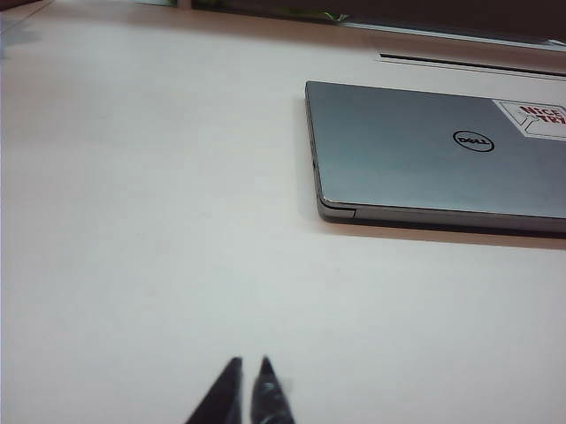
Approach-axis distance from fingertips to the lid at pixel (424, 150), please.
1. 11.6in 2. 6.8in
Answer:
1
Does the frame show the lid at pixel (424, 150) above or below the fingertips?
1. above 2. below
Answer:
1
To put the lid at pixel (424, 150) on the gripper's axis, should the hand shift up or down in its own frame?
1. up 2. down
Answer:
2
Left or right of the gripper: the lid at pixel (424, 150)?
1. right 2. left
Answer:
1
